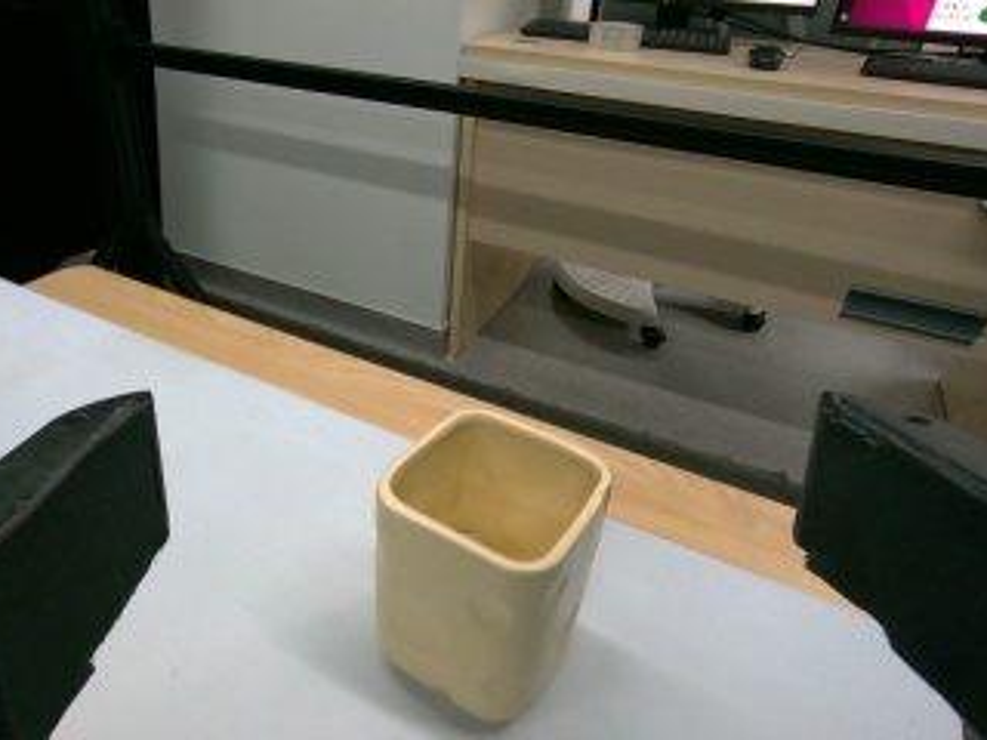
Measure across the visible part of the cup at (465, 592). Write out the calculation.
True size ≈ 13.1 cm
Edge pixels: (435, 696), (516, 421)
Apparent size = √((516 - 435)² + (696 - 421)²) = 287 px
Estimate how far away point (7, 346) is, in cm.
55.6
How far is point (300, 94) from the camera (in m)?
1.578
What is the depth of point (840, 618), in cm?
35.7
